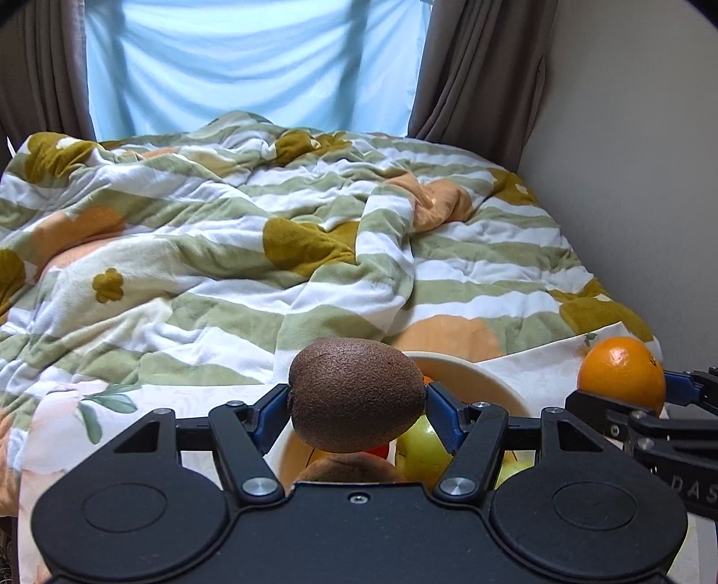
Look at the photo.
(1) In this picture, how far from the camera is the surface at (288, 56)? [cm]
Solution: 91.4 centimeters from the camera.
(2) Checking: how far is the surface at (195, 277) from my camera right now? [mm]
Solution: The surface at (195, 277) sits about 520 millimeters away.
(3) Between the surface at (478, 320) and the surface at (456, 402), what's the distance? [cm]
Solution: Just about 42.2 centimeters.
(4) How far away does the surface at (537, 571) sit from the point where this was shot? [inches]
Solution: Looks like 1.4 inches.
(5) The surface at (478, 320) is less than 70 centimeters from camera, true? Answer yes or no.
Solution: yes
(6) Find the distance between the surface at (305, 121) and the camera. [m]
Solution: The depth is 1.123 meters.
